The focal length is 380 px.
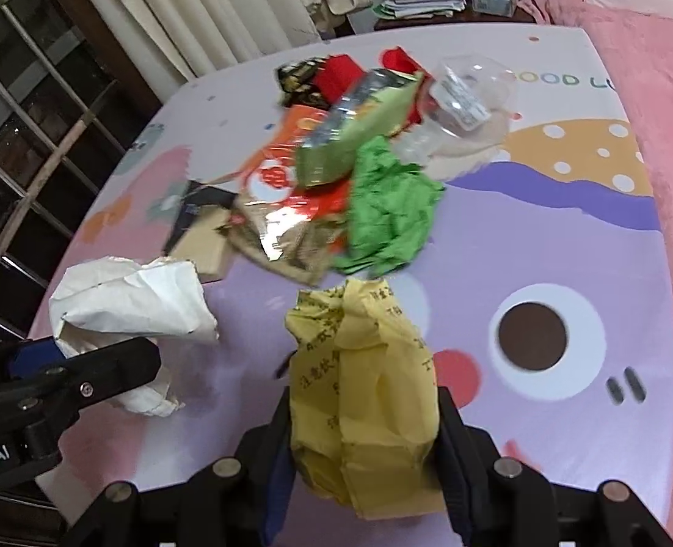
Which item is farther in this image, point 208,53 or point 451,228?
point 208,53

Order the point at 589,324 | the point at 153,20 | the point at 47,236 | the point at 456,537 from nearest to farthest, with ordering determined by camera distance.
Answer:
1. the point at 456,537
2. the point at 589,324
3. the point at 153,20
4. the point at 47,236

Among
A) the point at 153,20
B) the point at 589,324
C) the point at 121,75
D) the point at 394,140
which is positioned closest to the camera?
the point at 589,324

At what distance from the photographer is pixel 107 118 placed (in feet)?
2.259

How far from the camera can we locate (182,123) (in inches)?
19.25

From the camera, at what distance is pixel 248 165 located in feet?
0.922

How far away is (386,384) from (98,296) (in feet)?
0.383

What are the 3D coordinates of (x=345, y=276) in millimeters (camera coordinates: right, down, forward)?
(6, 2, 239)

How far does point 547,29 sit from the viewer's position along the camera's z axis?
334 millimetres

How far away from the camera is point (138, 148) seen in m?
0.516

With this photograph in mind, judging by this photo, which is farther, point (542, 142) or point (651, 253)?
point (542, 142)

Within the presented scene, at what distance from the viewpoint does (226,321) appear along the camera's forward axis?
0.257 m

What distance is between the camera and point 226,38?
654 millimetres

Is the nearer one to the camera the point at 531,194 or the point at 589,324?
the point at 589,324

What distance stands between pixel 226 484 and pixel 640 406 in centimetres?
19.0

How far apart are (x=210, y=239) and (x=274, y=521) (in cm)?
23.5

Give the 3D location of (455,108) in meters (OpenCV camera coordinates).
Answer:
(0.086, -0.124, 0.249)

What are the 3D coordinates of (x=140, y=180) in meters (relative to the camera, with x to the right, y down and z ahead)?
(-0.264, -0.127, 0.442)

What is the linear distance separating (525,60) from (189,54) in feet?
1.972

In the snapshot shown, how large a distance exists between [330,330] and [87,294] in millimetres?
104

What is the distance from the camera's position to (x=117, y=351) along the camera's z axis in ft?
0.407

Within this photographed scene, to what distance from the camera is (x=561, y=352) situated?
0.166m

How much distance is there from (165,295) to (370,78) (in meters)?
0.194
